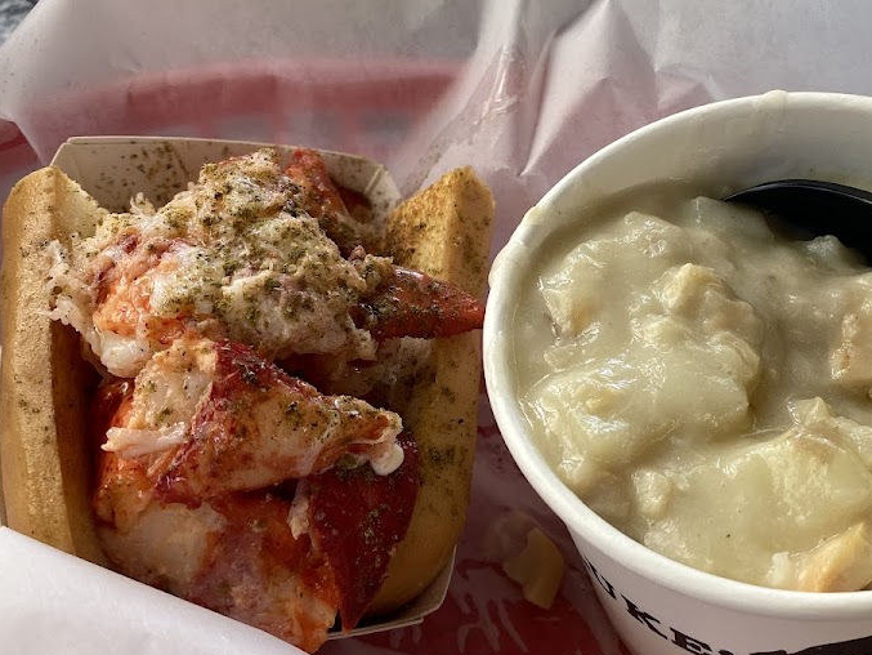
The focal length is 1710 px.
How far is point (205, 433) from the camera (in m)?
0.31
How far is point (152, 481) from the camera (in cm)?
31.4
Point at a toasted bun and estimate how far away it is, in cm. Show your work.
Pixel: (441, 375)
Endpoints: (412, 598), (452, 170)
Size in pixels = √((452 − 412)² + (598 − 170)²) = 430 px
Real size ≈ 8.7 cm
Depth = focal length × real size / size in pixels = 1710 × 8.7 / 430 = 34.6 cm
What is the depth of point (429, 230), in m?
0.36
